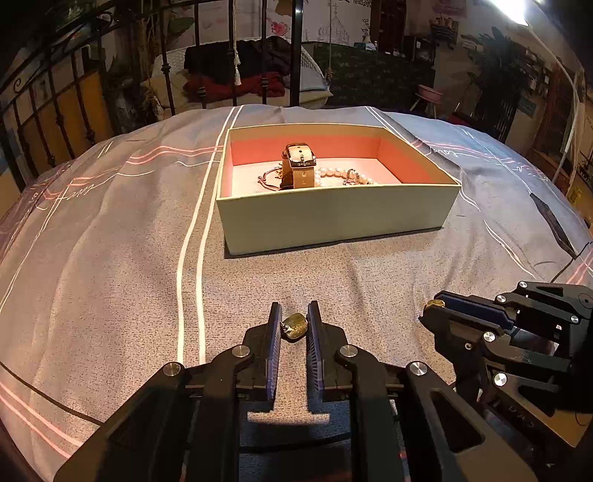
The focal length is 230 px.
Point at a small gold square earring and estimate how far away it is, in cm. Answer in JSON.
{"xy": [295, 327], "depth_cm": 12.0}
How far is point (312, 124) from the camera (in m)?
0.240
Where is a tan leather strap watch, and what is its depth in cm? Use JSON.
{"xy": [299, 167], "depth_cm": 15.8}
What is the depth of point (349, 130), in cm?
25.2
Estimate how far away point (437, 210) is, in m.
0.173
